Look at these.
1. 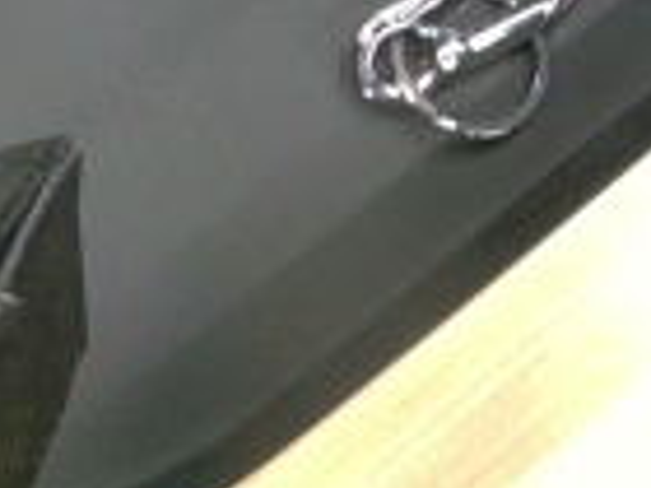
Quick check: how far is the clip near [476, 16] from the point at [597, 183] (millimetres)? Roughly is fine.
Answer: 38
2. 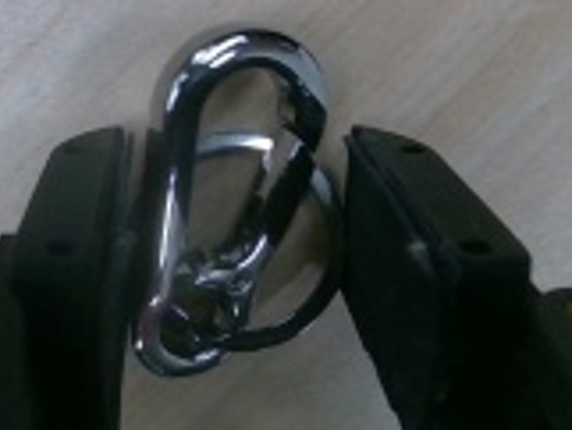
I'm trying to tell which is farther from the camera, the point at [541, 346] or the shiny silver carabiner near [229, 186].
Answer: shiny silver carabiner near [229, 186]
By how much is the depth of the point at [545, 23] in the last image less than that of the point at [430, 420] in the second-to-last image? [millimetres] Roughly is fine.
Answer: 68
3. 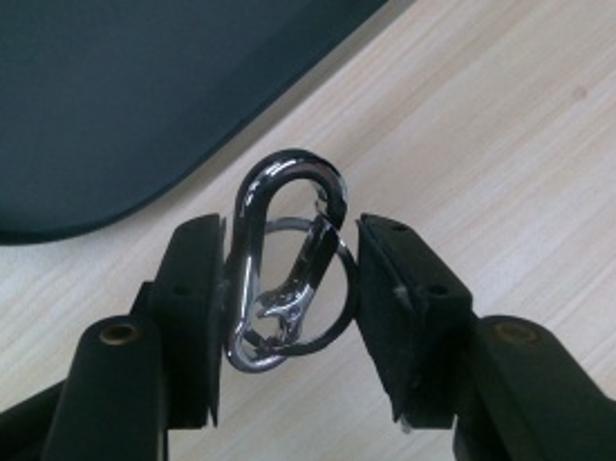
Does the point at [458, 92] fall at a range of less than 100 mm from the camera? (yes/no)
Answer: no
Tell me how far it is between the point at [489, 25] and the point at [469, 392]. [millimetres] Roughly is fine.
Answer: 166
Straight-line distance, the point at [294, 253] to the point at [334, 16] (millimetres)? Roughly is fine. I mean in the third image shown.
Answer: 90
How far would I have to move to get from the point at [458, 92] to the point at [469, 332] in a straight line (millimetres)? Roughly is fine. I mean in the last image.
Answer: 142
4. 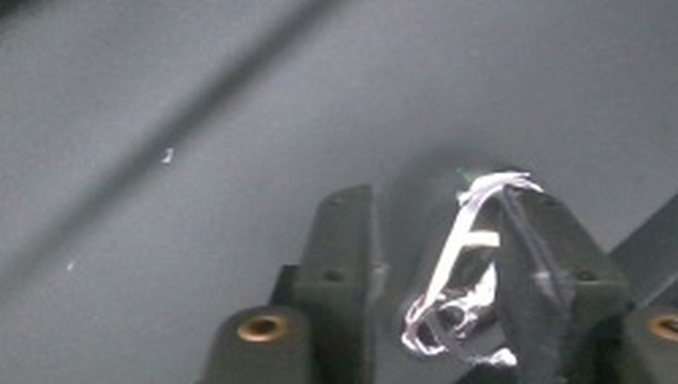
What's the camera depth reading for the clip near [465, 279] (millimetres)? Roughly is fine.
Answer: 126
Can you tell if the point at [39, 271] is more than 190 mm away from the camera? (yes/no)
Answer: no
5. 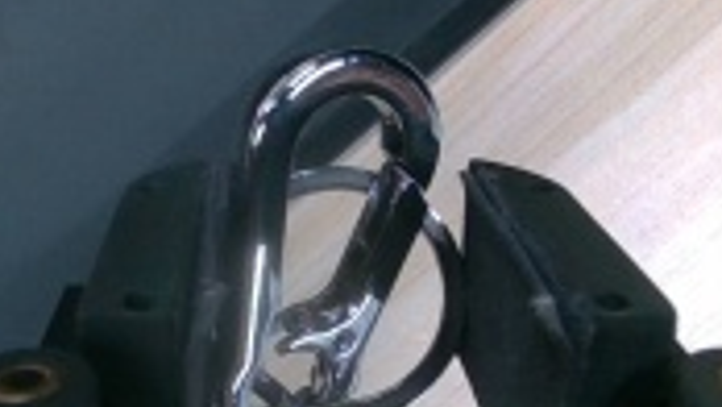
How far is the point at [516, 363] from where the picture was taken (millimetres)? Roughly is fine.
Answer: 91
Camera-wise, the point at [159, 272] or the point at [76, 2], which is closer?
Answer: point at [159, 272]
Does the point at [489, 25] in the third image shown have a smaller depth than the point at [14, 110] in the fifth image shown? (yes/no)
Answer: no
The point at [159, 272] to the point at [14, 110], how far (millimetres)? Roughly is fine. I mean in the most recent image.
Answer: 107
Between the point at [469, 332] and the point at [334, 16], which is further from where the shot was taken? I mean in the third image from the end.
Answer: point at [334, 16]
